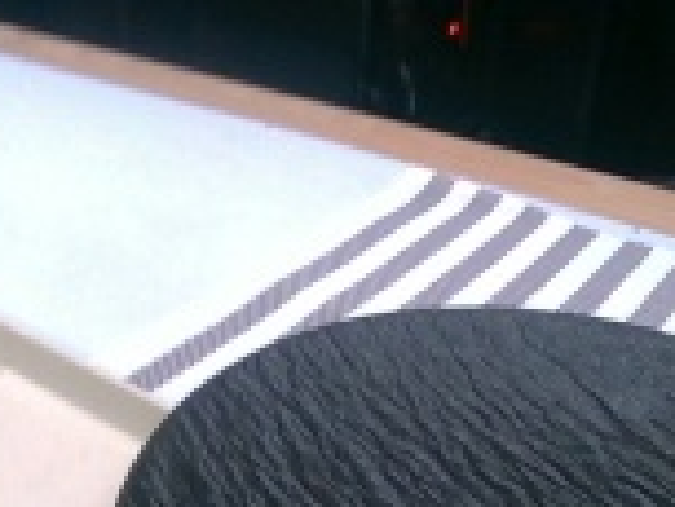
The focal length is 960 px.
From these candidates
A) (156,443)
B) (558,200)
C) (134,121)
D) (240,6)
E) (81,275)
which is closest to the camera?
(156,443)

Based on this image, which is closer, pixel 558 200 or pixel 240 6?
pixel 558 200

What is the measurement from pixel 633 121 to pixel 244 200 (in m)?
1.497

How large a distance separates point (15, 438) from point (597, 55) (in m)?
1.652

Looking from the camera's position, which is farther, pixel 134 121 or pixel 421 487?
pixel 134 121

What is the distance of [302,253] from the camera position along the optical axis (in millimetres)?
397

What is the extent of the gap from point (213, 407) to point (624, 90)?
1.668 meters

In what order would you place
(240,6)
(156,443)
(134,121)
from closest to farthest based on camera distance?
(156,443)
(134,121)
(240,6)

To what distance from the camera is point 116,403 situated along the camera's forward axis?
0.924ft

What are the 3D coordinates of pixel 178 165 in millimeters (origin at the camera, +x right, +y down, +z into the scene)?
(-80, -44, 476)

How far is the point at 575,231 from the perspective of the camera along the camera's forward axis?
43.1 cm

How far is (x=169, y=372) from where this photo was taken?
0.313 meters

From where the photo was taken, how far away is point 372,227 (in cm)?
42.4

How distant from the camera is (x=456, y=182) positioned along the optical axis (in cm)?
47.3

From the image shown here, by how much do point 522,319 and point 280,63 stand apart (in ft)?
4.969

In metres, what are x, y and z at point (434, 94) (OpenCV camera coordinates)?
(0.197, -0.331, 2.070)

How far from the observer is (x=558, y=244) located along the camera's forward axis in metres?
0.418

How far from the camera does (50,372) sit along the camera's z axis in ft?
0.968

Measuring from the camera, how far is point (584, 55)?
70.93 inches

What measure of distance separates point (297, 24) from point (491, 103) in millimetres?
453

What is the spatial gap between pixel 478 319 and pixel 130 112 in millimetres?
301

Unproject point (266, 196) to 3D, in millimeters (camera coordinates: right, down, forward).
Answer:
(-34, -26, 448)

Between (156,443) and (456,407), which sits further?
(456,407)
